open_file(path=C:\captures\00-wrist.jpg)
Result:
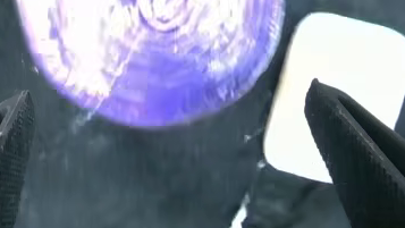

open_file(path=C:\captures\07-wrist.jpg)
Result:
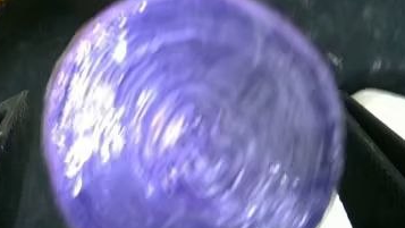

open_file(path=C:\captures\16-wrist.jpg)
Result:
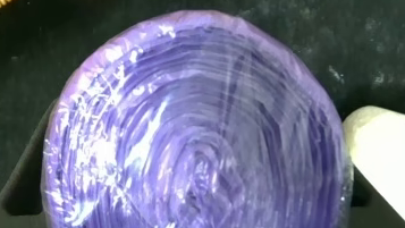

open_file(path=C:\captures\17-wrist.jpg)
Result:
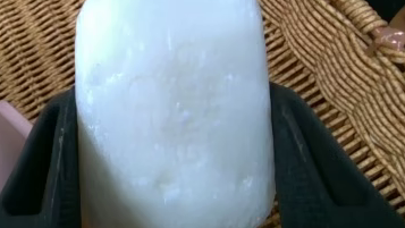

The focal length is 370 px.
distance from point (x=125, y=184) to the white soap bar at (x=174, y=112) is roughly 2.7cm
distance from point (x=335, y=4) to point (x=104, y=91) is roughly 12.0cm
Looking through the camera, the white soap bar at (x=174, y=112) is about 11.1cm away.
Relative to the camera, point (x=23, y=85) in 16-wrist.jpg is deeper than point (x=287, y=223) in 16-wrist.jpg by 9.0cm.
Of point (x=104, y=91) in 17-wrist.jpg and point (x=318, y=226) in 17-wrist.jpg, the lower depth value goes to point (x=318, y=226) in 17-wrist.jpg.
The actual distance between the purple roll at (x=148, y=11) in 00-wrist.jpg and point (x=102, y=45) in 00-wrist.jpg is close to 1.2cm.
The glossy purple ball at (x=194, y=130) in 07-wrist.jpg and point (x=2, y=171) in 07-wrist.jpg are 5.1cm apart.
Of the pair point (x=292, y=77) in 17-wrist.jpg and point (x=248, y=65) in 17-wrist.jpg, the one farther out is point (x=292, y=77) in 17-wrist.jpg.
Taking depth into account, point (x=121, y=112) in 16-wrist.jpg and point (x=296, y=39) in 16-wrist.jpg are 13.7cm apart.
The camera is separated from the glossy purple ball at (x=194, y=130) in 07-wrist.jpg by 7.1cm.
